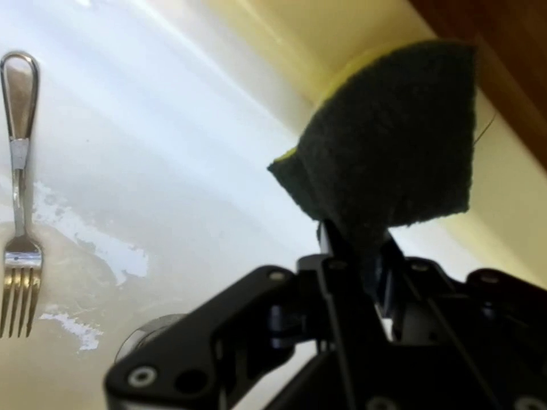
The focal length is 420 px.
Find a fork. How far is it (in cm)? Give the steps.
Position in the image: (17, 199)
Edge pixels: (20, 335), (22, 52)
Size in pixels = sqrt((22 - 20)^2 + (335 - 52)^2) = 283 px
Actual size: about 22.9 cm
Distance = focal length * actual size / size in pixels = 420 * 22.9 / 283 = 34.0 cm
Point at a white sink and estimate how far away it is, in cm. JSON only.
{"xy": [166, 171], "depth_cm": 34.7}
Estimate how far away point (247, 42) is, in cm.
17.9
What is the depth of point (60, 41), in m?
0.298
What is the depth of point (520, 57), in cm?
120.6
